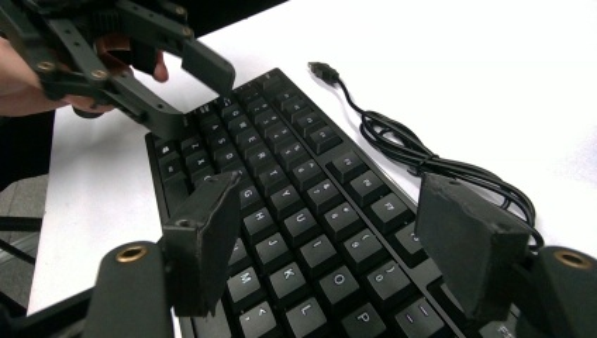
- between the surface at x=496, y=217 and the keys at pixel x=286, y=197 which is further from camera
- The farther one is the keys at pixel x=286, y=197.
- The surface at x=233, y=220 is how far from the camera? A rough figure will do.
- Depth: 8 cm.
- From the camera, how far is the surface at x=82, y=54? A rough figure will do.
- That's 17 cm.
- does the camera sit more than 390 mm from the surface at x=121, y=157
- no
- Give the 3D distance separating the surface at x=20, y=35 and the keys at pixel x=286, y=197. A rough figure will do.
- Around 16 cm.
